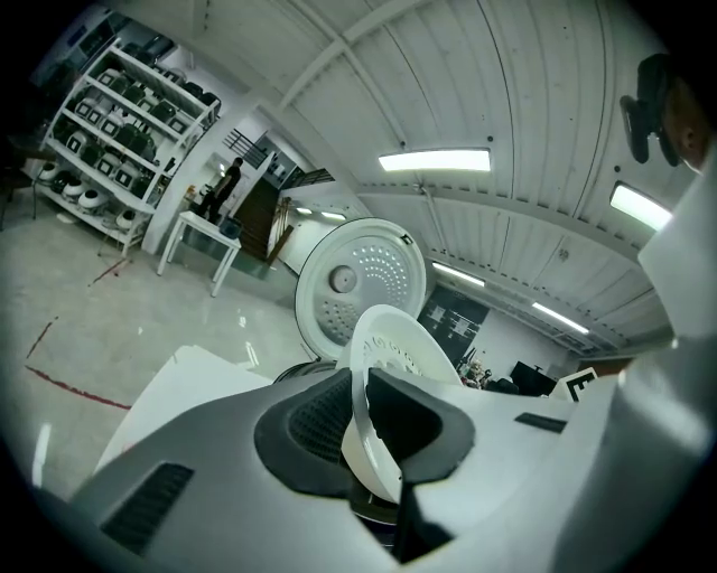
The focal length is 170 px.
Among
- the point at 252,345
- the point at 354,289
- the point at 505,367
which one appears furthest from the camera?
the point at 505,367

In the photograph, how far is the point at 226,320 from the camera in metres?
1.582

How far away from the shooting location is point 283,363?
5.308ft

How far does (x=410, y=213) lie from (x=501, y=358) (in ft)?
13.356

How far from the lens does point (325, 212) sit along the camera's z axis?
170.43 inches

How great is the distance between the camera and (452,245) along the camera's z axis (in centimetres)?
317.3

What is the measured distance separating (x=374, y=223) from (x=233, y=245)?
6.971 ft

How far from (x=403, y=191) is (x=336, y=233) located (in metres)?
2.642

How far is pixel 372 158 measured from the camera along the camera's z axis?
2199 millimetres

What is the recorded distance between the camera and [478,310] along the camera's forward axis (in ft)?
12.682

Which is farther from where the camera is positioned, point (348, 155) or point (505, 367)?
point (505, 367)

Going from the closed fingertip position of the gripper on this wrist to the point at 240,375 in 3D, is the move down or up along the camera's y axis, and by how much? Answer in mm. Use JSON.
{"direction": "down", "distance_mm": 176}

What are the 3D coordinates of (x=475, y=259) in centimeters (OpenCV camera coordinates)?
(234.0, -54.5, 301.6)

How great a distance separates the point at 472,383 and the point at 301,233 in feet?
15.745

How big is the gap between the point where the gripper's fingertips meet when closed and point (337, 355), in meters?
0.182

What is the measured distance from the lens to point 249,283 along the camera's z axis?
264.1cm

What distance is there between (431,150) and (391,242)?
1.535 m

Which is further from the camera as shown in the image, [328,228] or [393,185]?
[328,228]

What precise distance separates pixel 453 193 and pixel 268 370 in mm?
2910

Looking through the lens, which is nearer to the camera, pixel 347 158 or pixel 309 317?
pixel 309 317

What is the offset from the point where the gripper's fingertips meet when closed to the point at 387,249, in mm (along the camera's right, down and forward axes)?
(40, -118, 180)

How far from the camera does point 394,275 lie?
12.43 inches

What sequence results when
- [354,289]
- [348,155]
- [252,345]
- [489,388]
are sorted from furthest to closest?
[348,155], [489,388], [252,345], [354,289]

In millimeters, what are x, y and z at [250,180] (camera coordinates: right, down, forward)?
(-2683, -2590, 3333)

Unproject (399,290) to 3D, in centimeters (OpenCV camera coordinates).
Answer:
(7.9, 0.9, 33.1)

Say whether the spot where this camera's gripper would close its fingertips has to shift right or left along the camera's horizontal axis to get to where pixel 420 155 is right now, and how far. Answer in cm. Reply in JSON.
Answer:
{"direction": "right", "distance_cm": 55.3}

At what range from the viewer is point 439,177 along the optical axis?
1.833 metres
